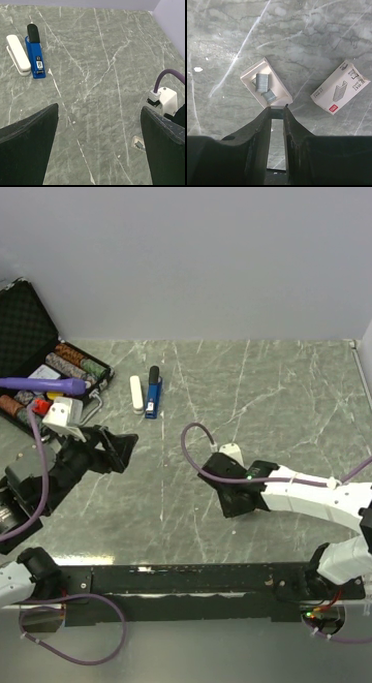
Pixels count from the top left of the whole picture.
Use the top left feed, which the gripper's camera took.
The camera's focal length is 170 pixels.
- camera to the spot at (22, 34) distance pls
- 53.7 centimetres
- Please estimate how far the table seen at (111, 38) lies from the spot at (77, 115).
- 35.3 centimetres
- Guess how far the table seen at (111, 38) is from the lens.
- 66.0 centimetres
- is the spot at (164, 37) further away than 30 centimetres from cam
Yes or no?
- Yes
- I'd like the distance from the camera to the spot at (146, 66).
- 64.5 centimetres
